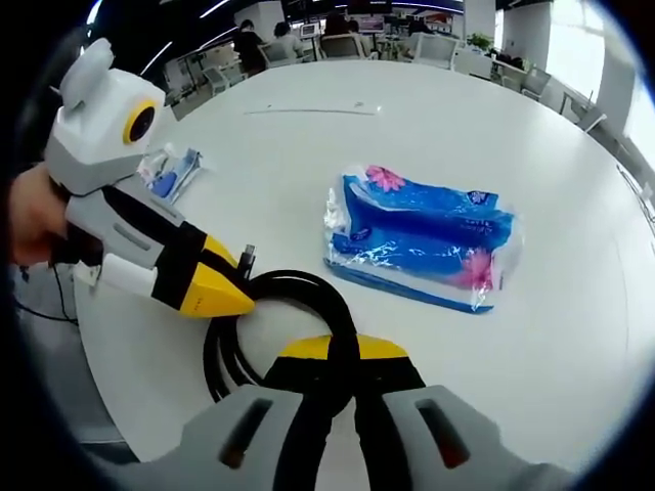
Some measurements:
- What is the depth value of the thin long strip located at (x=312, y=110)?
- 335 millimeters.
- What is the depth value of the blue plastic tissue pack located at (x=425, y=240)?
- 141 millimeters.
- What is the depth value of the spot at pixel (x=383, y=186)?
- 190 millimeters.
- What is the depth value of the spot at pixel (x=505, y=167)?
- 204 millimeters.
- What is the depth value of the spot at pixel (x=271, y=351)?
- 125 millimeters.
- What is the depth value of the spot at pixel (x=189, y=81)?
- 3246 millimeters.
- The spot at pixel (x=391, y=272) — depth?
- 141 millimeters.
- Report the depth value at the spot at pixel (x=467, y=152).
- 223 millimeters.
